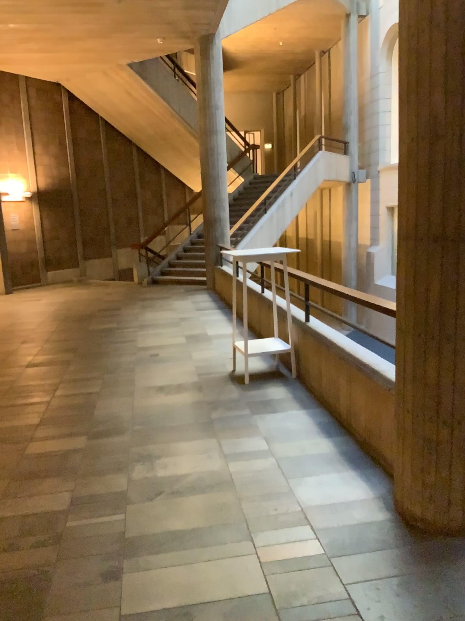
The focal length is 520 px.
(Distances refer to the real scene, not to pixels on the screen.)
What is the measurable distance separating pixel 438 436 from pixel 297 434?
52.5 inches

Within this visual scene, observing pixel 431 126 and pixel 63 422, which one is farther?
pixel 63 422

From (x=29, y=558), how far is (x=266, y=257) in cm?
308

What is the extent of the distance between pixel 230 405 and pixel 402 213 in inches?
91.7

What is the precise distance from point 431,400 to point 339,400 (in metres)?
1.49

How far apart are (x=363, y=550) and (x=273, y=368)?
2567 millimetres

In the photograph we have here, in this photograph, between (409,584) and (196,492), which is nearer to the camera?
(409,584)

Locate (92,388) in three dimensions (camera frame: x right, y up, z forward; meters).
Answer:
(-1.26, -0.76, 4.68)

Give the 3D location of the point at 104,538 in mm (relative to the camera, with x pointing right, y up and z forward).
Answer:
(-611, -1125, 2486)

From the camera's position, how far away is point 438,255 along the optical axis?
223cm

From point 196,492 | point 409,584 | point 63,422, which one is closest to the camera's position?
point 409,584

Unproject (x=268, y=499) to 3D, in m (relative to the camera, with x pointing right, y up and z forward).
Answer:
(0.20, -1.04, 2.76)

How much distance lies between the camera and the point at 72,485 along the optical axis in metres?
2.99

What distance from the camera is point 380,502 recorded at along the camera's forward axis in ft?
8.88

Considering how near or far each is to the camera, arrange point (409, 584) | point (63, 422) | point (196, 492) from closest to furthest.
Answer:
1. point (409, 584)
2. point (196, 492)
3. point (63, 422)

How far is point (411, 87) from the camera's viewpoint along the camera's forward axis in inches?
87.2

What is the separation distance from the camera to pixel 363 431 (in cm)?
334

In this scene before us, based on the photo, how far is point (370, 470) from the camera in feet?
9.92

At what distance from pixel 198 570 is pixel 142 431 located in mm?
1541

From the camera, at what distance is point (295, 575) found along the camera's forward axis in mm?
2197

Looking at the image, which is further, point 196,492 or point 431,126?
point 196,492

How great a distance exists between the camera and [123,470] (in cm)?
314

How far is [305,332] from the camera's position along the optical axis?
15.2ft
